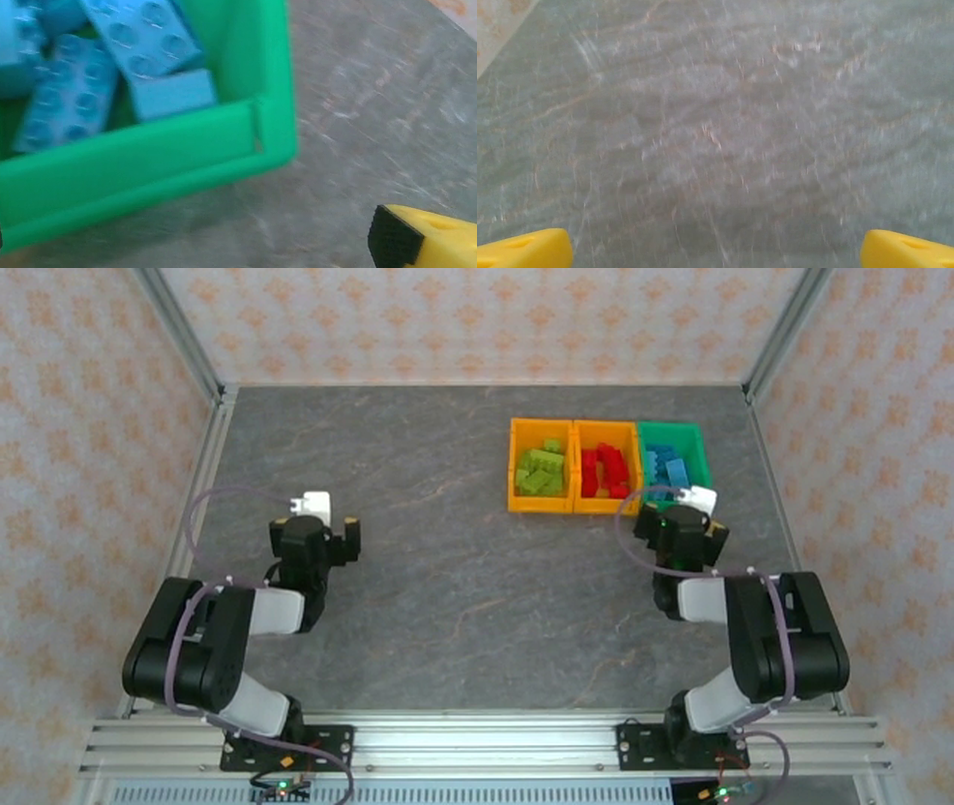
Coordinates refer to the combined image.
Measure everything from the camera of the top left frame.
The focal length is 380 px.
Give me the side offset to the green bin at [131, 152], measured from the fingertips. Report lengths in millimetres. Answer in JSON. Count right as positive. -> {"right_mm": -17}
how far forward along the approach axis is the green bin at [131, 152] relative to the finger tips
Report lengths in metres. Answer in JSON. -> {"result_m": 0.034}
